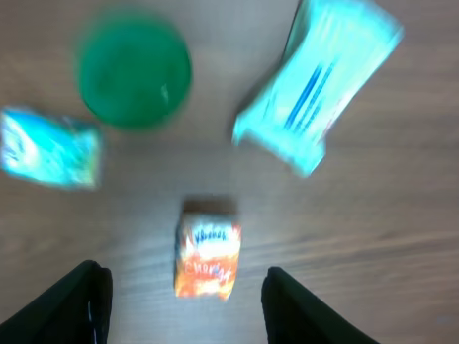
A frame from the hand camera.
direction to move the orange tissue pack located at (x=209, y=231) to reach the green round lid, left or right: left
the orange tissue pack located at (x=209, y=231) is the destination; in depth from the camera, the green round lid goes farther
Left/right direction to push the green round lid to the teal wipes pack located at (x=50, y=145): left.
